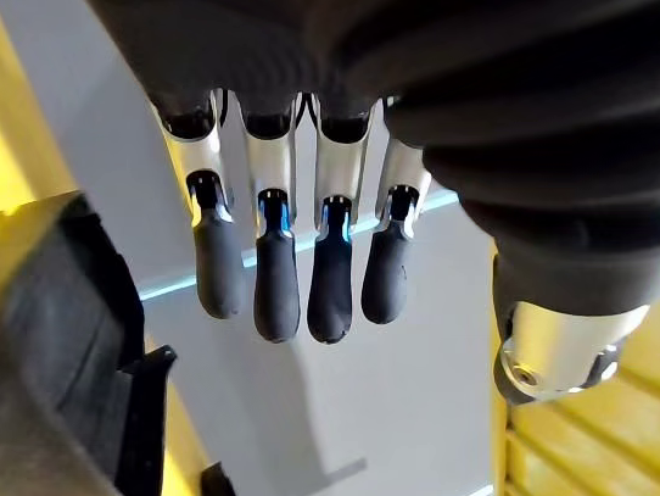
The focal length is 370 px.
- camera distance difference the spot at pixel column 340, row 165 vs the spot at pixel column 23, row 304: 3.4cm
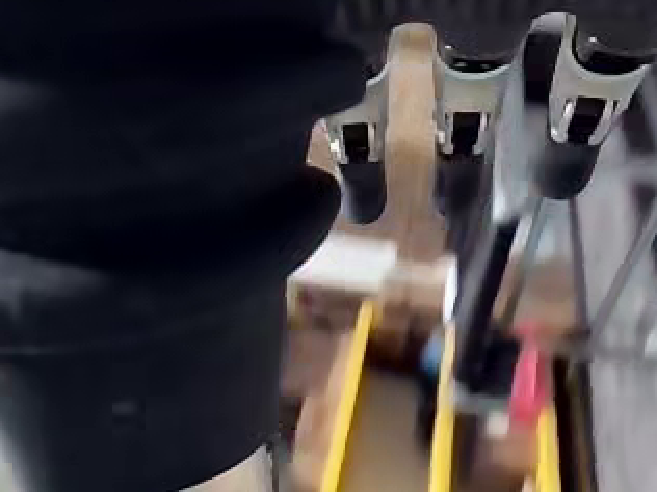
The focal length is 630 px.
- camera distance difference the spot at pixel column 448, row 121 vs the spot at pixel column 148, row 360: 9.8cm
